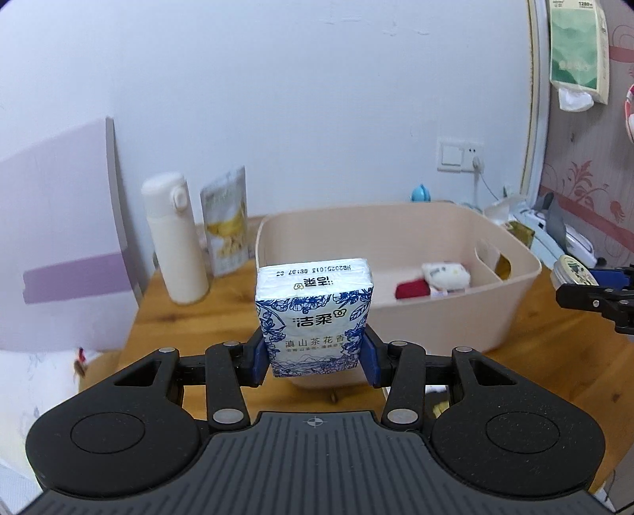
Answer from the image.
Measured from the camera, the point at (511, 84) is six hundred forty-seven millimetres away.
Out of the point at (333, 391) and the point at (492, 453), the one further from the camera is the point at (333, 391).
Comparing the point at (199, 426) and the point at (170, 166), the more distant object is the point at (170, 166).
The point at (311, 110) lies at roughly five hundred ninety-seven millimetres from the camera.
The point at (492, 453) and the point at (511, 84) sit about one thousand eighteen millimetres from each other.
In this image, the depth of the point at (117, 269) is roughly five hundred forty-eight millimetres.
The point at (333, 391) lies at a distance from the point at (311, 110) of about five hundred sixty-three millimetres.
